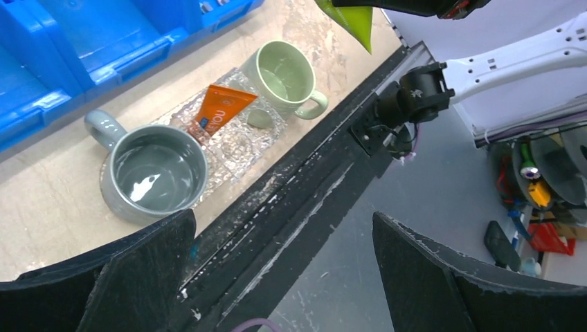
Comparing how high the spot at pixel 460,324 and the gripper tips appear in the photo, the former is lower.
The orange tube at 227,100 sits 286 mm from the camera.
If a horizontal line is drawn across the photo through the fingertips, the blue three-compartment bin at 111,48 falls above it.
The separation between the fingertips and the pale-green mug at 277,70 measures 343 mm.
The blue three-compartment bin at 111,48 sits 357 mm from the gripper's fingertips.
